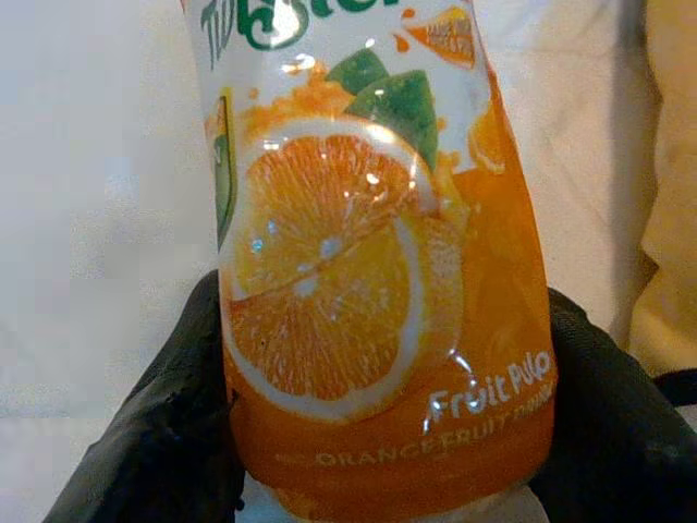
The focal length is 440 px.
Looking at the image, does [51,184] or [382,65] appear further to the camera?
[51,184]

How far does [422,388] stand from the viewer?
0.189ft

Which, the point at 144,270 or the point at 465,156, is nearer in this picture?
the point at 465,156

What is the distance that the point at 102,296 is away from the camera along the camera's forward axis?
10.0 centimetres

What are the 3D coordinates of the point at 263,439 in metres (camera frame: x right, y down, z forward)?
(-0.012, 0.026, 0.062)

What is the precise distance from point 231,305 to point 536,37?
0.11 meters

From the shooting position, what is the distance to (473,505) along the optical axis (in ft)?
0.20

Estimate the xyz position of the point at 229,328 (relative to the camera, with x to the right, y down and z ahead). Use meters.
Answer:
(-0.017, 0.010, 0.064)

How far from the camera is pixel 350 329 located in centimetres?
5.8

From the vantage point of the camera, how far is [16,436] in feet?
0.30

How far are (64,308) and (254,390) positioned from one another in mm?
63

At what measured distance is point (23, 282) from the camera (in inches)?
3.86

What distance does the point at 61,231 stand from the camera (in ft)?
0.33

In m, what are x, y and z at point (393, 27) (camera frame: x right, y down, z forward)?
(0.007, -0.033, 0.064)

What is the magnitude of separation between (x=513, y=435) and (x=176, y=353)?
50mm

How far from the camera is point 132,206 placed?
0.10m

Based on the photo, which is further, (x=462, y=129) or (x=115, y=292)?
(x=115, y=292)

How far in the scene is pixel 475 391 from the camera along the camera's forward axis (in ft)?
0.19

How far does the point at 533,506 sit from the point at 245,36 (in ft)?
0.30

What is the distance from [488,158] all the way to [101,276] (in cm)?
8.7

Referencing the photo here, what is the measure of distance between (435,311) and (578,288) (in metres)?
0.07
